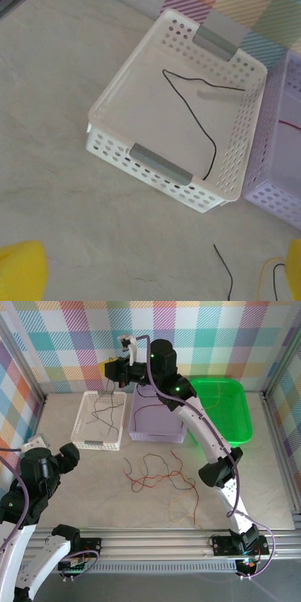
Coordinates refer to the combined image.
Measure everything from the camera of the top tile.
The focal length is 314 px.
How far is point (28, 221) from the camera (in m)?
0.356
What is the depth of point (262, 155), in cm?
47.6
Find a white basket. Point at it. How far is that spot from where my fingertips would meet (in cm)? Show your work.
Where the fingertips would meet: at (166, 257), depth ≈ 9.3 cm
White basket: at (152, 173), depth ≈ 40.5 cm
Ahead = object depth - fingertip depth = 40.5 - 9.3 = 31.2 cm
Right of the fingertips ≈ -1.5 cm
Down from the fingertips ≈ 1.0 cm
Distance = sqrt(ahead^2 + right^2 + down^2) = sqrt(31.2^2 + (-1.5)^2 + 1.0^2) = 31.3 cm
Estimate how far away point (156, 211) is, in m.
0.423
